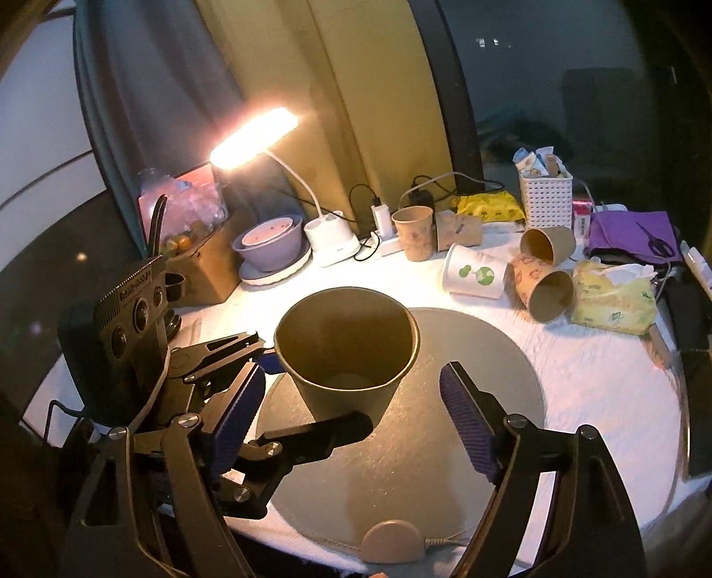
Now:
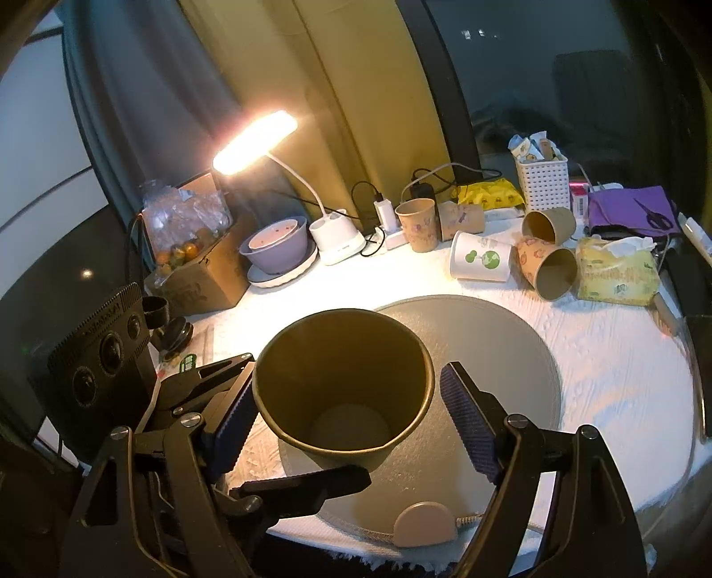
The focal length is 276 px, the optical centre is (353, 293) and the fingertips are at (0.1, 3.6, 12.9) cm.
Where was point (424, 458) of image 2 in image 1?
[400, 475]
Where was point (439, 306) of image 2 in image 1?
[429, 318]
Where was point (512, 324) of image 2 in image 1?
[501, 344]
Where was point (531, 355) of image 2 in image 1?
[519, 377]
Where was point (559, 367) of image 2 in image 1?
[545, 392]
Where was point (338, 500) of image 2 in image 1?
[310, 510]
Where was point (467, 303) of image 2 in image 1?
[457, 318]
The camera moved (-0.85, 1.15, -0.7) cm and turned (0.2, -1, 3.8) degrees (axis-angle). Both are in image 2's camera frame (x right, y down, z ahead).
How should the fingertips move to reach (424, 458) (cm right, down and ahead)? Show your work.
Match in image 1: (400, 475)
Lens distortion: too large to triangulate
Estimated depth ≈ 20.8 cm
Right of the camera ≈ 6.4 cm
Down from the camera ≈ 14.8 cm
From the fingertips = (right, down, depth) − fingertips = (6.4, 14.8, 20.8) − (0.1, 3.6, 12.9) = (6.3, 11.2, 7.9) cm
Between the fingers? no
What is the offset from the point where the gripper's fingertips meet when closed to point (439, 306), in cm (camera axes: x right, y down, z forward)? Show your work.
Match in image 1: (429, 318)
Lens distortion: small
Corrected for the turn = (429, 318) rotated by (-0.2, 1, -3.8) degrees = (436, 314)
Parallax in y = 314 − 306 = 8 px, too small to triangulate
Estimated depth ≈ 35.9 cm
Right of the camera ≈ 11.7 cm
Down from the camera ≈ 1.8 cm
From the fingertips = (right, down, depth) − fingertips = (11.7, 1.8, 35.9) − (0.1, 3.6, 12.9) = (11.6, -1.8, 23.0) cm
Between the fingers? no
